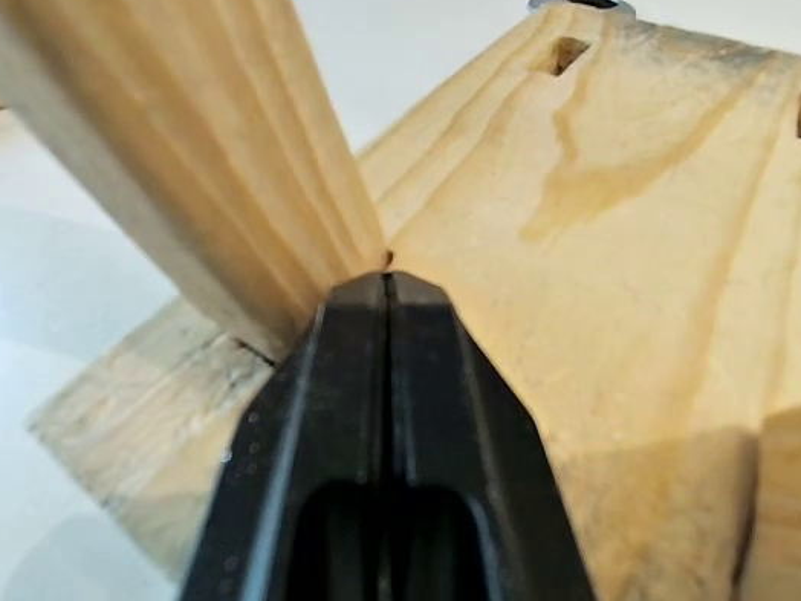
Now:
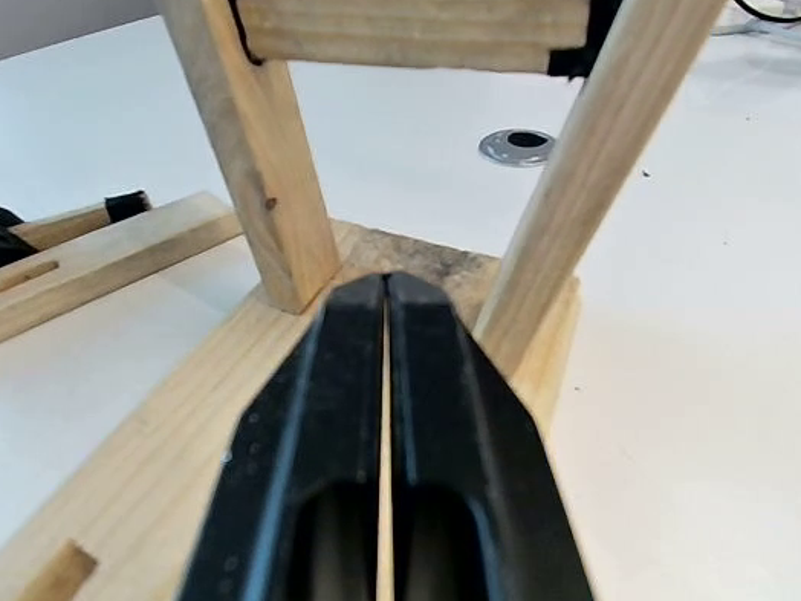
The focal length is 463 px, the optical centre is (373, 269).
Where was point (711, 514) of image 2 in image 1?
out of view
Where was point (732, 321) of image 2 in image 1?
out of view
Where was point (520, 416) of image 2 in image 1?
on the gripper
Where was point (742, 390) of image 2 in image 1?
out of view
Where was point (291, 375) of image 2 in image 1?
on the gripper
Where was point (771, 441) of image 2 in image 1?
out of view
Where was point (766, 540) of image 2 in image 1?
out of view
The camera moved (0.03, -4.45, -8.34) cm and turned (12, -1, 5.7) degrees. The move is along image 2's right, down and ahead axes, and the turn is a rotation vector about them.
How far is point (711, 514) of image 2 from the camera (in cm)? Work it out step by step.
In image 1: out of view, so can't triangulate
Depth ≈ 14.7 cm
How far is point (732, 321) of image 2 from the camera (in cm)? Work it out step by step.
In image 1: out of view, so can't triangulate
Depth ≈ 20.6 cm
